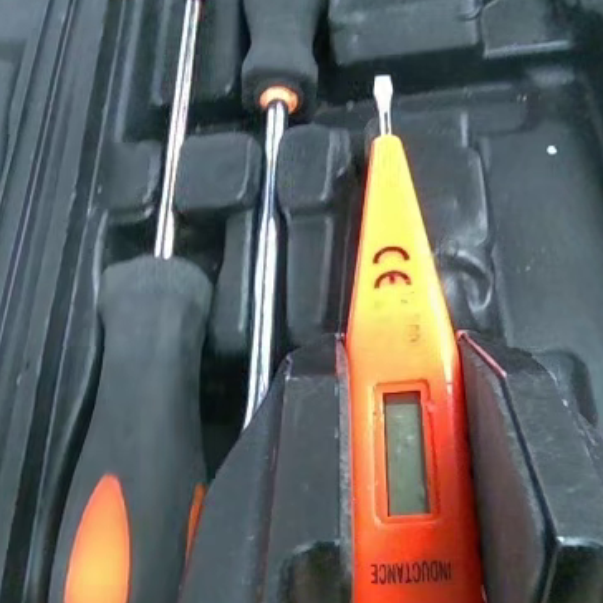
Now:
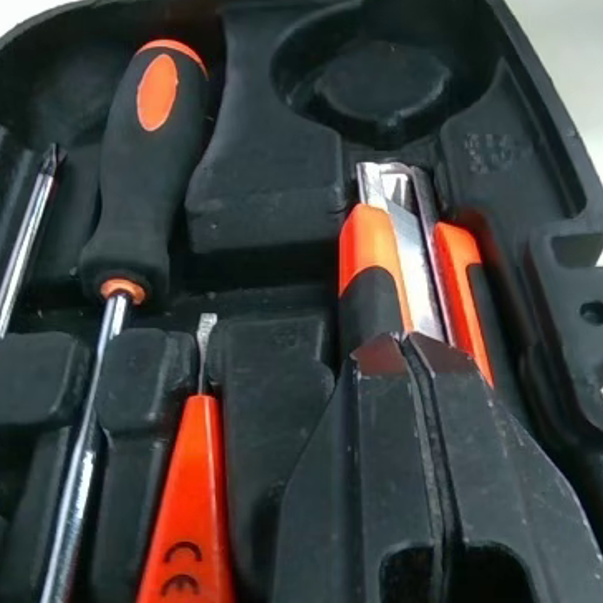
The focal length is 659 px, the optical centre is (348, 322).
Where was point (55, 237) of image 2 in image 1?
[210, 56]
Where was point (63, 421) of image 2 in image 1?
[248, 205]
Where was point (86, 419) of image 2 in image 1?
[266, 203]
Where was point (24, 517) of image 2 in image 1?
[226, 280]
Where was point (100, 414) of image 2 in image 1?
[279, 198]
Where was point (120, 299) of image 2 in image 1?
[278, 106]
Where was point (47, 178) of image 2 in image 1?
[194, 2]
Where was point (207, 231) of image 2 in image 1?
[349, 42]
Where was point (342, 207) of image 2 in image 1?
[474, 14]
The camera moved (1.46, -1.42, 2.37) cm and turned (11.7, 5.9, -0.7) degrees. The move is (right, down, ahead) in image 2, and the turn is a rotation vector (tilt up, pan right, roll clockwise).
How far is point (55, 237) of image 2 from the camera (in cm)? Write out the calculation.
Match in image 1: (210, 56)
Lens distortion: small
Corrected for the turn = (210, 56) rotated by (-11.7, -5.9, 0.7) degrees = (150, 196)
Shift in x = 150 − 55 = 95 px
Pixels from centre = 150 − 348 = -198 px
Depth = (focal length × move right − pixels from centre × move ahead) ÷ shift = (659 × 1.46 − (-198) × 2.37) ÷ 95 = (962.14 − (-469.26)) ÷ 95 = 1431.4 ÷ 95 = 15.1 cm
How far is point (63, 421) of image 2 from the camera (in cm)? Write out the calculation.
Match in image 1: (248, 205)
Lens distortion: small
Corrected for the turn = (248, 205) rotated by (-11.7, -5.9, 0.7) degrees = (180, 338)
Shift in x = 180 − 63 = 117 px
Pixels from centre = 180 − 348 = -168 px
Depth = (focal length × move right − pixels from centre × move ahead) ÷ shift = (659 × 1.46 − (-168) × 2.37) ÷ 117 = (962.14 − (-398.16)) ÷ 117 = 1360.3 ÷ 117 = 11.6 cm
